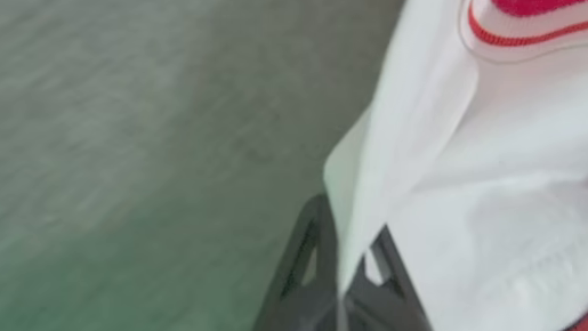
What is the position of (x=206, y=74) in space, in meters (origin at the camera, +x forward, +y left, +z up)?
(0.122, 0.019, 0.019)

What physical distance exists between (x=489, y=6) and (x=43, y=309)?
0.119m

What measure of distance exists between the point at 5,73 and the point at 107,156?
2.3cm

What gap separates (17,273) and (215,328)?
0.039 meters

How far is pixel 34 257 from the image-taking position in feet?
0.347

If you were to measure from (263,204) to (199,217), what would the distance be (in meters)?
0.015

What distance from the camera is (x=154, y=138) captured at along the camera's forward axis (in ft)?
0.381

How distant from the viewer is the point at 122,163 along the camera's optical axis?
0.371ft

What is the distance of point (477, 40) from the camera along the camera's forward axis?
0.430ft

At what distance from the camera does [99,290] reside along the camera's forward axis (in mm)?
110

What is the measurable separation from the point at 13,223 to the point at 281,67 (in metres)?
0.062

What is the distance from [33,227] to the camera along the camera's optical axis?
10.6 cm

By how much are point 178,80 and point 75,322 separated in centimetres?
5.0

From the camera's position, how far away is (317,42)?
0.135 metres

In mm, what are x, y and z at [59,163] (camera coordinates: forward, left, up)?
(108, 43, 0)

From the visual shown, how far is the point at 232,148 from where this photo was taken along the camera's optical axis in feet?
0.405

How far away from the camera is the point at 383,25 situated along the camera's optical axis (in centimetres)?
14.4

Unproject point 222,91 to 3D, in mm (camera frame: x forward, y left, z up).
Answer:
(123, 16, 16)
